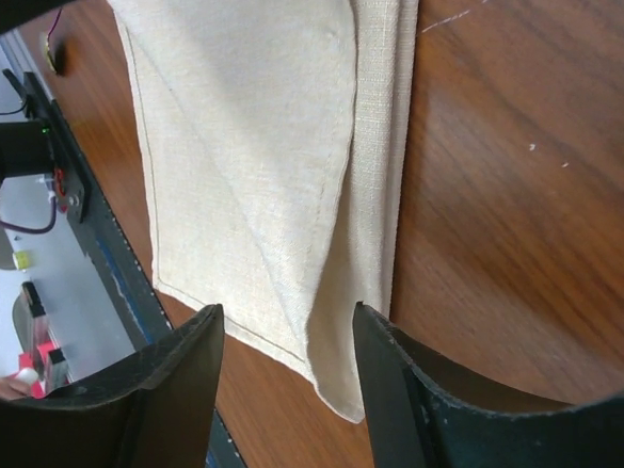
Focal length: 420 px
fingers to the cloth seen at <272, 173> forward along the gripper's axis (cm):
9
